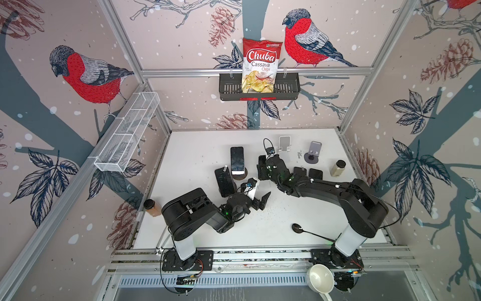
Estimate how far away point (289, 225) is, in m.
0.838
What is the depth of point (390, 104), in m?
0.839
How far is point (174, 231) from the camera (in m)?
0.456
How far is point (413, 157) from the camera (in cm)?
73.3
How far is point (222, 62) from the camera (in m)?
0.946
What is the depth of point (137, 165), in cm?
94.5
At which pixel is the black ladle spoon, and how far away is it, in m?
(297, 228), 0.812 m
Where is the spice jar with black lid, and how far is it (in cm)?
(337, 169), 94.5 cm
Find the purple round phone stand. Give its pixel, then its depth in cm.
(315, 148), 102.5 cm
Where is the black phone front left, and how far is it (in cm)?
(225, 183), 89.7 cm
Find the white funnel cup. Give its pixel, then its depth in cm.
(320, 279), 69.7 cm
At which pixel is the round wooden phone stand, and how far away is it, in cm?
(241, 176), 98.1 cm
